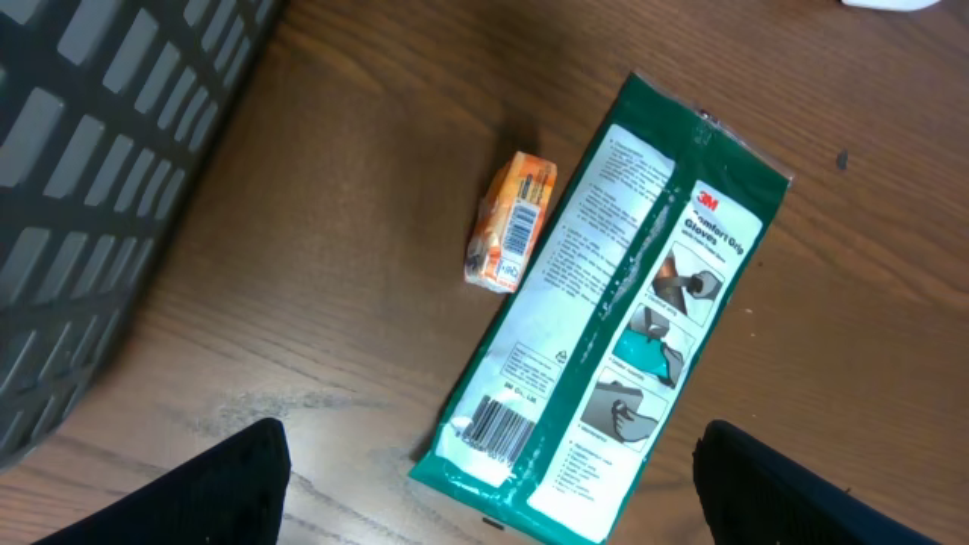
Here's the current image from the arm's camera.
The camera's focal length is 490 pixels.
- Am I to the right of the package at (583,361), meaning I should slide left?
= no
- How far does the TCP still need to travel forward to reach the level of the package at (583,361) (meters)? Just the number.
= 0.187
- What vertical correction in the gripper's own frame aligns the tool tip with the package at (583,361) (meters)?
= down by 0.116
